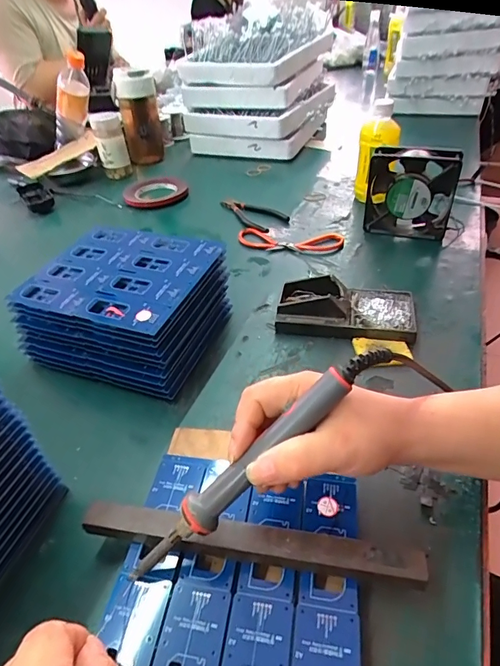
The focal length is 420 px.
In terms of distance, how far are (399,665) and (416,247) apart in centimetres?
51.9

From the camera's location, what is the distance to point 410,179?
58.8cm

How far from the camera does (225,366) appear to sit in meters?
0.47

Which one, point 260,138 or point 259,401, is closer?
point 259,401

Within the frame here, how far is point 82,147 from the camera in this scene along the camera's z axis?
36.71 inches

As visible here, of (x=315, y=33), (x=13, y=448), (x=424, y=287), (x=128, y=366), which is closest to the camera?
(x=13, y=448)

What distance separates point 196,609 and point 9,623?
13.3 cm

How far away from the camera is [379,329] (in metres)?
0.47

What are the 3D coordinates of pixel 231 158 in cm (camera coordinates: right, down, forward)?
(-4.4, -40.9, 98.9)

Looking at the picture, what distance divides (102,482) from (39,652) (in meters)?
0.18

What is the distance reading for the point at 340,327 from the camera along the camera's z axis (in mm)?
485

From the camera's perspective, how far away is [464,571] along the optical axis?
0.980 ft

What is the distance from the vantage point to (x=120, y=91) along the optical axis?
0.91m

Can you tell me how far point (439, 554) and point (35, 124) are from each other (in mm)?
1145

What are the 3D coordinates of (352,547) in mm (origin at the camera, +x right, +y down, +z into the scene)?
(68, 144, 284)

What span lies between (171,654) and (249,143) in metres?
0.92

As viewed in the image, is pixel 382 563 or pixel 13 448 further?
pixel 13 448

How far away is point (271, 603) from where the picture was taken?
0.28 metres

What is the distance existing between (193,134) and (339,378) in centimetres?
91.6

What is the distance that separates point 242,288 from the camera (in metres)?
0.57

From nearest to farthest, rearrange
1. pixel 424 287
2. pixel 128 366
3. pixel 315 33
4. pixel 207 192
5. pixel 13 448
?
pixel 13 448 → pixel 128 366 → pixel 424 287 → pixel 207 192 → pixel 315 33

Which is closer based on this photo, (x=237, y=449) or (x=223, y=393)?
(x=237, y=449)

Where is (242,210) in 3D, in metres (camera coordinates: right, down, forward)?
(-0.014, -0.218, 0.752)
